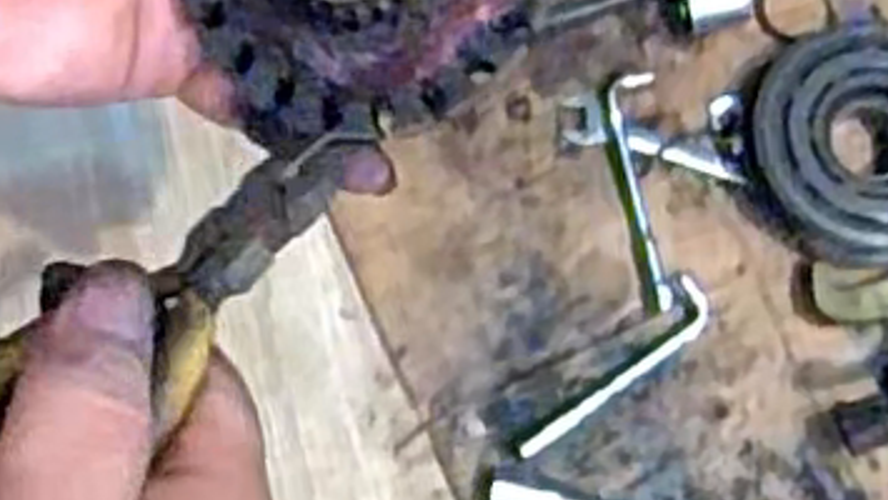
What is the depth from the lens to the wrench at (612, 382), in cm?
69.8
